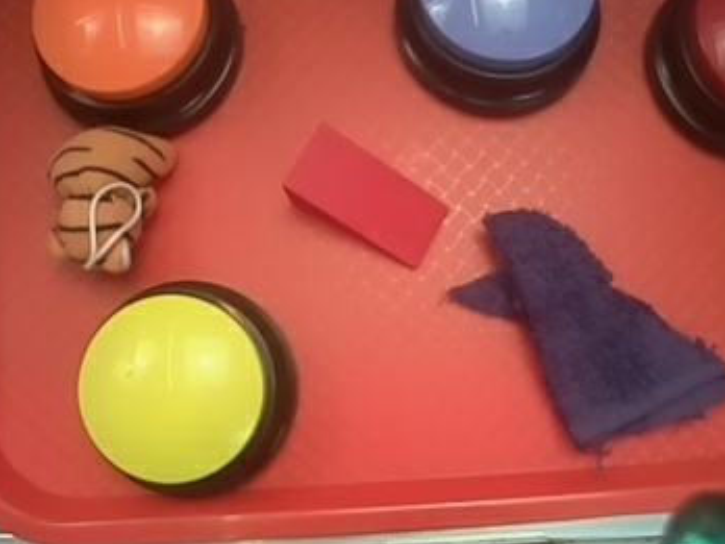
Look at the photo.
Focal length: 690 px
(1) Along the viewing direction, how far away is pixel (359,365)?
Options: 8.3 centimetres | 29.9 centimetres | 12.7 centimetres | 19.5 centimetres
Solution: 29.9 centimetres
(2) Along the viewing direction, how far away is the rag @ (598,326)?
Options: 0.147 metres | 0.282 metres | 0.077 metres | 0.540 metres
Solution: 0.282 metres
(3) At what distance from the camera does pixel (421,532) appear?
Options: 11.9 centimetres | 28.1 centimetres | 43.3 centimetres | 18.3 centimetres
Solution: 28.1 centimetres
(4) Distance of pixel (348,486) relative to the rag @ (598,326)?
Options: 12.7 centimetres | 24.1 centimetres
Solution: 12.7 centimetres
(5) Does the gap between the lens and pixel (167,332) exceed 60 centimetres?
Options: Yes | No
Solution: No
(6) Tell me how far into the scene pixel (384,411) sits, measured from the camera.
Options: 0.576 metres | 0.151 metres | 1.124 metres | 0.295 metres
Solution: 0.295 metres
